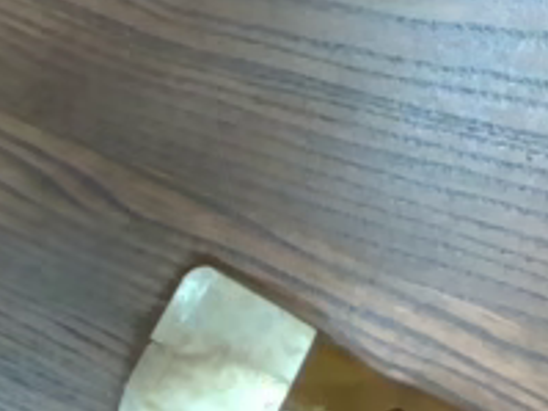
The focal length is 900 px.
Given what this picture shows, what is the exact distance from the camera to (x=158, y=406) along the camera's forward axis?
0.268m

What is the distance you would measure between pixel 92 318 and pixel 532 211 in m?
0.141

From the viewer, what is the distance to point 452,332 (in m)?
0.288

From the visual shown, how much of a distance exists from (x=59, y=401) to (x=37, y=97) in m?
0.097

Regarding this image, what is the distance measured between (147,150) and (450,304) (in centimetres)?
10.5

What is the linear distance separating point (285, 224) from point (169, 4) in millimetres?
77

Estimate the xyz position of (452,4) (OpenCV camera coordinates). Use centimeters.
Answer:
(5.4, -6.1, 26.9)

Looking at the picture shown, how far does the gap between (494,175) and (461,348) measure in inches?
2.18

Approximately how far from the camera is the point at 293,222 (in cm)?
28.0

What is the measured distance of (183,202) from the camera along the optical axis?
0.914 ft

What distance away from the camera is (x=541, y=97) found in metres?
0.275

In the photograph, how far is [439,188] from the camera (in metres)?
0.279

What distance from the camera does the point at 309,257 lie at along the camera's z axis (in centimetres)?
28.3

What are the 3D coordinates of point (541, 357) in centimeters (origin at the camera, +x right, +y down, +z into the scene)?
(8.2, 4.6, 29.0)

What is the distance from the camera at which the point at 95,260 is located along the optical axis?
0.282 m

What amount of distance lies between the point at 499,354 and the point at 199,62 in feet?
0.427

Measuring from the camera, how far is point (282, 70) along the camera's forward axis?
0.271m

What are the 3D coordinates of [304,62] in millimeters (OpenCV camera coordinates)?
(9, -44, 271)
